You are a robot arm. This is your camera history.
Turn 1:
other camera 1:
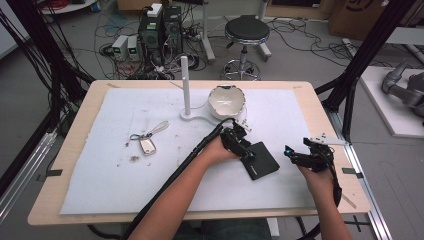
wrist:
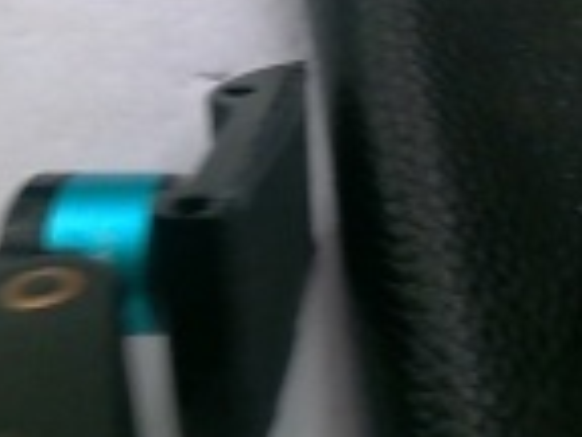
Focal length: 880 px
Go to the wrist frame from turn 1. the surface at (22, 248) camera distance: 7.6 cm.
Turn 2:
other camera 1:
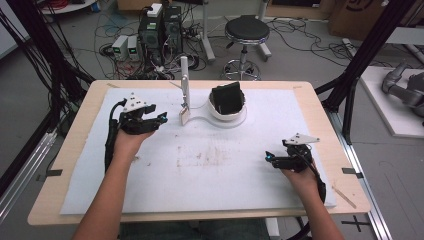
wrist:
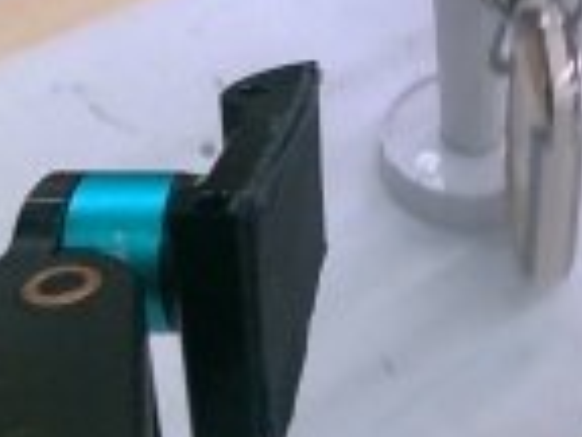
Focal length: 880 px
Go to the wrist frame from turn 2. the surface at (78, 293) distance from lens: 7.4 cm.
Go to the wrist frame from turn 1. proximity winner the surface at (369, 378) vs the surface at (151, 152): The surface at (369, 378).
